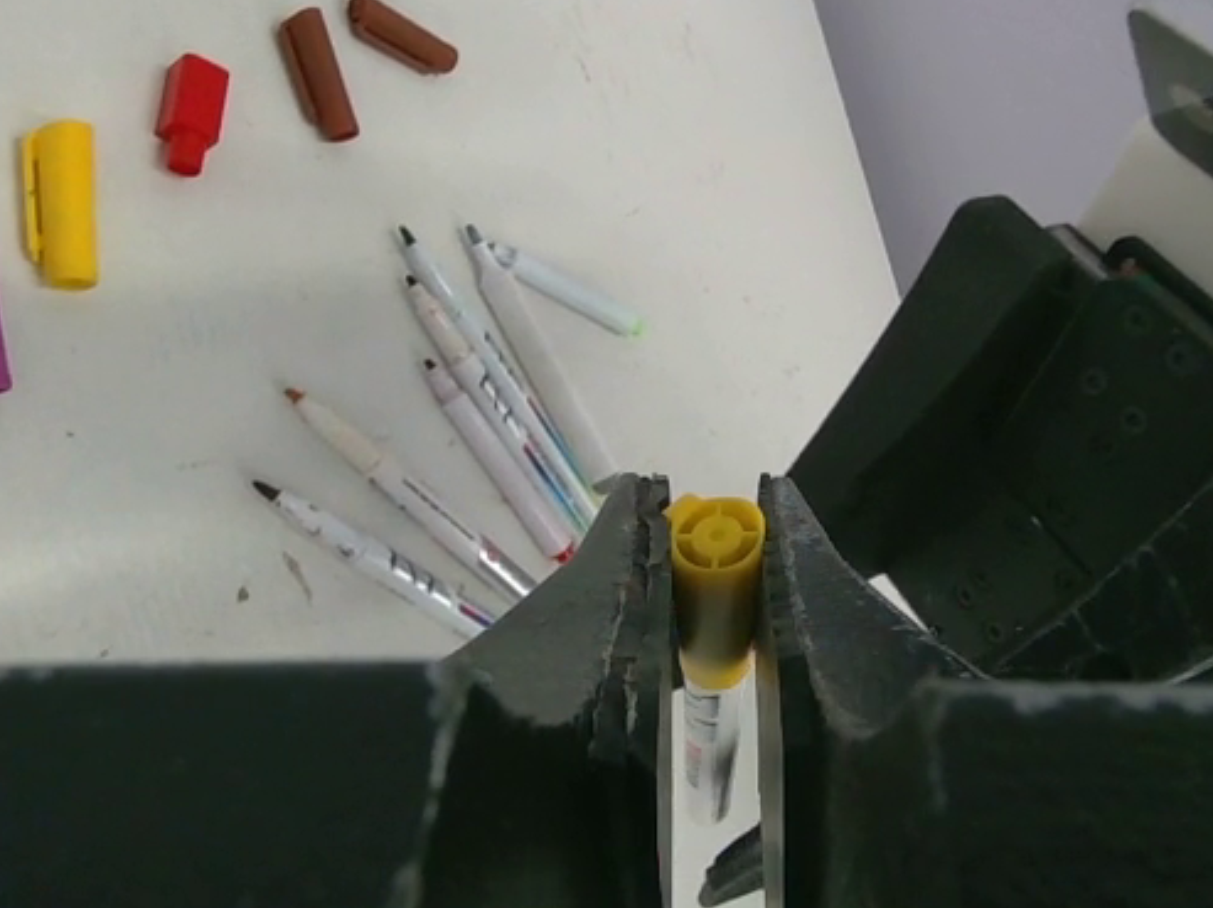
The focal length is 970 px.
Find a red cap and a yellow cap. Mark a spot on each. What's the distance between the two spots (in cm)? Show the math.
Red cap: at (198, 84), depth ≈ 26.6 cm
Yellow cap: at (57, 153), depth ≈ 23.3 cm
Offset in the image plane ≈ 3.2 cm
Depth offset = 26.6 − 23.3 = 3.3 cm
Distance = √(offset in the image plane² + depth offset²) = √(3.2² + 3.3²) = 4.6 cm
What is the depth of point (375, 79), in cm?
33.4
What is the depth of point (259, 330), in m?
0.275
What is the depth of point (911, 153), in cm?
70.0
